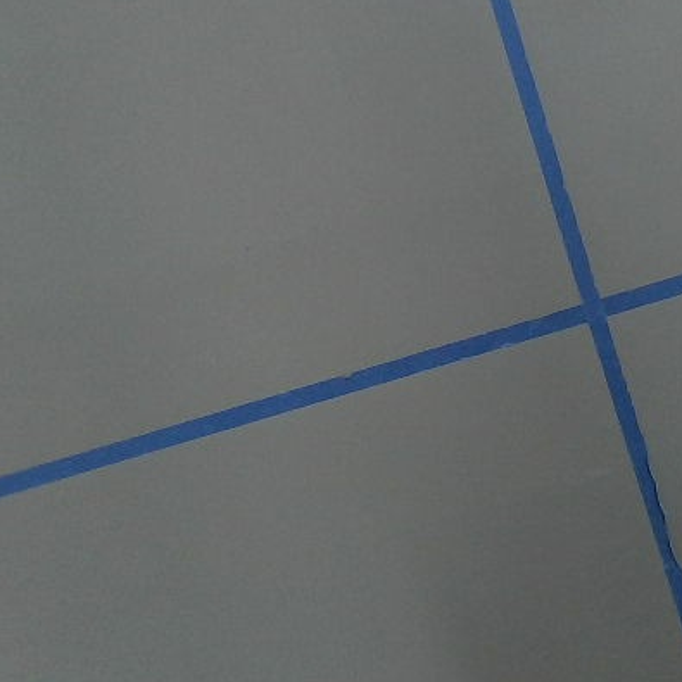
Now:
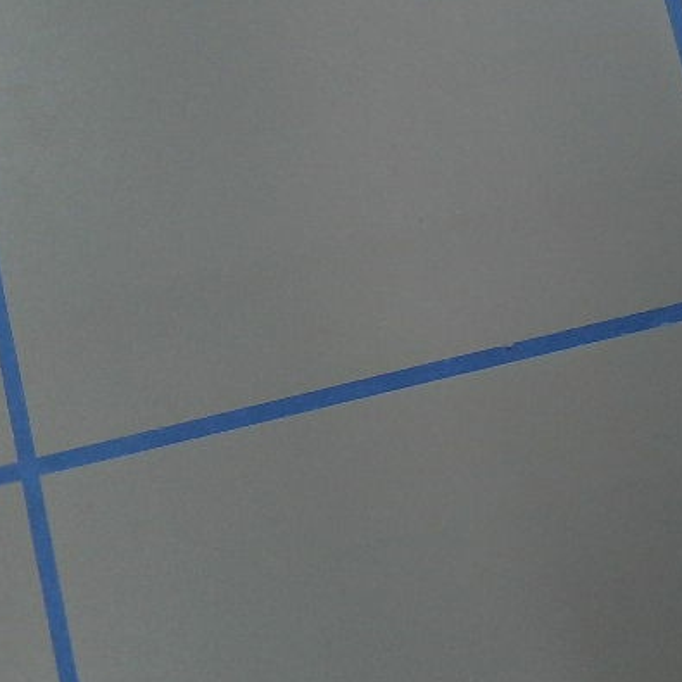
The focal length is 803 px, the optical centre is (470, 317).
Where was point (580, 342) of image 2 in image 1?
[420, 369]
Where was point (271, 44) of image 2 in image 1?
[75, 65]
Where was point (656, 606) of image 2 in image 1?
[509, 635]
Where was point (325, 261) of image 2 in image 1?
[145, 297]
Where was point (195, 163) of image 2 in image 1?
out of view
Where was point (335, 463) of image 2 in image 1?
[167, 511]
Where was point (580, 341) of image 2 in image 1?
[420, 367]
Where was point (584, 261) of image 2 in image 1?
[420, 284]
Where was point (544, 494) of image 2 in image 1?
[389, 529]
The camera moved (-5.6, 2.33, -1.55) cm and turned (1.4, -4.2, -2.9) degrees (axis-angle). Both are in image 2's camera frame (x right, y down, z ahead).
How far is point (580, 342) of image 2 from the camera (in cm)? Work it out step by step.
In image 1: (420, 369)
Lens distortion: small
Without the rotation = (420, 369) rotated by (-1.4, 4.2, 2.9) degrees = (476, 388)
Disparity in x = 476 − 580 = -104 px
Pixels from centre = 476 − 470 = 6 px
Depth = (focal length × move right − pixels from centre × move ahead) ÷ disparity = (803 × (-5.6) − 6 × (-1.55)) ÷ (-104) = (-4496.8 − (-9.3)) ÷ (-104) = -4487.5 ÷ (-104) = 43.1 cm
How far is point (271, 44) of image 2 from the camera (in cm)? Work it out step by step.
In image 1: (75, 65)
Lens distortion: small
Without the rotation = (75, 65) rotated by (-1.4, 4.2, 2.9) degrees = (160, 77)
Disparity in x = 160 − 271 = -111 px
Pixels from centre = 160 − 470 = -310 px
Depth = (focal length × move right − pixels from centre × move ahead) ÷ disparity = (803 × (-5.6) − (-310) × (-1.55)) ÷ (-111) = (-4496.8 − 480.5) ÷ (-111) = -4977.3 ÷ (-111) = 44.8 cm
